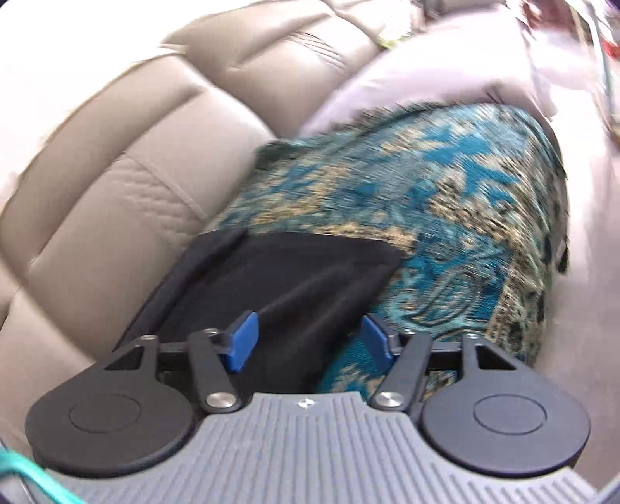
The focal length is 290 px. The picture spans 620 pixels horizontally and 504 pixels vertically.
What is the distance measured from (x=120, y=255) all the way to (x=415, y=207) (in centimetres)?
49.3

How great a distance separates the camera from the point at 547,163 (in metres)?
0.216

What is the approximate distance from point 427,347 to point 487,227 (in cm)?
15.7

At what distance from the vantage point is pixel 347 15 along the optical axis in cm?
88.4

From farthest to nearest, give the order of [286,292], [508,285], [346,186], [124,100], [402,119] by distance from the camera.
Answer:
[124,100]
[402,119]
[346,186]
[286,292]
[508,285]

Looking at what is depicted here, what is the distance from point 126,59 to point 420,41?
837 millimetres

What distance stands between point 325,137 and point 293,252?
315 millimetres

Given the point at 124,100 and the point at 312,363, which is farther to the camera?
the point at 124,100

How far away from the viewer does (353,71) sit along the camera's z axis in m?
0.797

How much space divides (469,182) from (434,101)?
25.6 cm

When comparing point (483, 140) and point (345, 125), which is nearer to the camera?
point (483, 140)

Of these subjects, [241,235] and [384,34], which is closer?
[241,235]

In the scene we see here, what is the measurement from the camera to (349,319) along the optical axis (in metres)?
0.188

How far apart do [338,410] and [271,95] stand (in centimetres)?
74.4

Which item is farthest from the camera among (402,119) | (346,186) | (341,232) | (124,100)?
(124,100)

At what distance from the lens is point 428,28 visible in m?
0.772

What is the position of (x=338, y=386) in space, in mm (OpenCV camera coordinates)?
(20, 87, 163)

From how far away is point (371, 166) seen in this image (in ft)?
1.051

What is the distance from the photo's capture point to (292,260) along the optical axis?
0.847ft

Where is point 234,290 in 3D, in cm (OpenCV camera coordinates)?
(-6.8, 4.3, 26.9)

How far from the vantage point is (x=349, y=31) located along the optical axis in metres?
0.841

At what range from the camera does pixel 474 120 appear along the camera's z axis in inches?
11.38

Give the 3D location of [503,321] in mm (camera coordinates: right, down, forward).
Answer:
(121, 47, 143)
